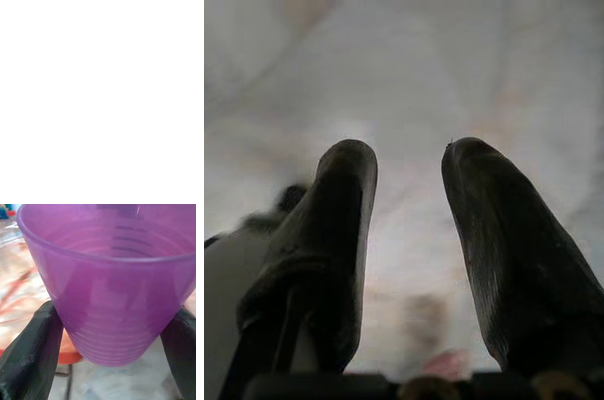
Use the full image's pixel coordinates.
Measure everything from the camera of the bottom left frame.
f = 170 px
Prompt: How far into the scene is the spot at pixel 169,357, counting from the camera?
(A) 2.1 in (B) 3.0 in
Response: B

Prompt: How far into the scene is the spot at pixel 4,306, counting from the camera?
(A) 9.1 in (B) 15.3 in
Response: A

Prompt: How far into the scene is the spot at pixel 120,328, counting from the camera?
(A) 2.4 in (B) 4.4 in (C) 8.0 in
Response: A

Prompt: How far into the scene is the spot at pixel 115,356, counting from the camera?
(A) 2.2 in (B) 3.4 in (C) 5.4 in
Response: B

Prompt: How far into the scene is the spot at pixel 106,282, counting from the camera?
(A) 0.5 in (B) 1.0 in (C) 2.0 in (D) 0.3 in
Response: C

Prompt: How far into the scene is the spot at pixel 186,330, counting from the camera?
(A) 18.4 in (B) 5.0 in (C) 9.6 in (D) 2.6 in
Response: D

